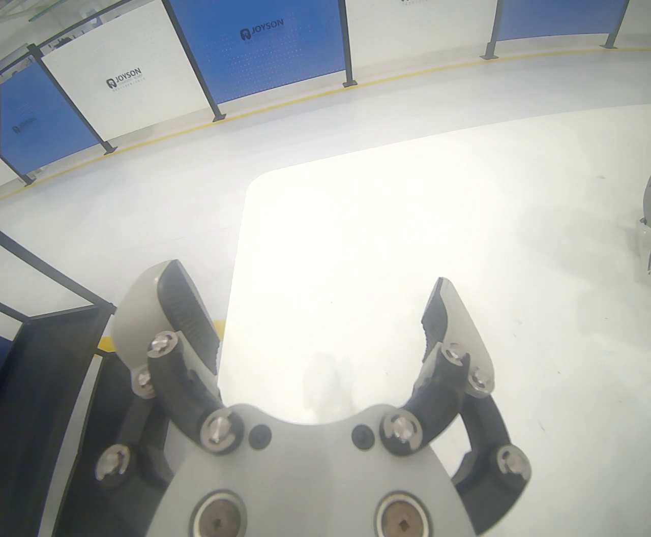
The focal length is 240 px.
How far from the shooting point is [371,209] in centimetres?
36.4

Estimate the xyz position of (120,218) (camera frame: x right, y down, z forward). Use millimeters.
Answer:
(-1651, -422, 1996)

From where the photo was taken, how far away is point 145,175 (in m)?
2.346

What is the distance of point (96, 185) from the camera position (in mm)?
2497

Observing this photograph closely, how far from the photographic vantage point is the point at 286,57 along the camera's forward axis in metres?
2.367

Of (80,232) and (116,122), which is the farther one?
(116,122)

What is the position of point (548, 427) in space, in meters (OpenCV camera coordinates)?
(0.184, 0.126, 0.176)

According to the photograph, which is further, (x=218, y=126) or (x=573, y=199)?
(x=218, y=126)

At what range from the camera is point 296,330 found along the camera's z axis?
10.77 inches

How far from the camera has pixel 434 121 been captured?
186.5 cm

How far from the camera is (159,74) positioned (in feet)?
7.944

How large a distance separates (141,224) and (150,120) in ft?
5.857

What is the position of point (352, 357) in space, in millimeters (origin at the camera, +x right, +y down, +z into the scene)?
(36, 88, 243)

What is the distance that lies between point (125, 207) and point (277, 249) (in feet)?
7.988

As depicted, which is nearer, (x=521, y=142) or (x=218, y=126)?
(x=521, y=142)

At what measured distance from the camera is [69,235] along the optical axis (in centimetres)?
204.9

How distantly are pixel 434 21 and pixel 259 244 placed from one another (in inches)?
127.02

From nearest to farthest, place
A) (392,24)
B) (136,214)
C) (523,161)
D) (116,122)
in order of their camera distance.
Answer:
(523,161) < (136,214) < (392,24) < (116,122)

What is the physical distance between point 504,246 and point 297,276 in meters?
0.251

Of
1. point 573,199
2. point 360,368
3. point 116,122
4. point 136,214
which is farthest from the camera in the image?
point 116,122

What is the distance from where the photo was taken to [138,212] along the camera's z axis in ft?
6.521

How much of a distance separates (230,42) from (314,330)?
3.123 metres

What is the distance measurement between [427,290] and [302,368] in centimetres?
15.8
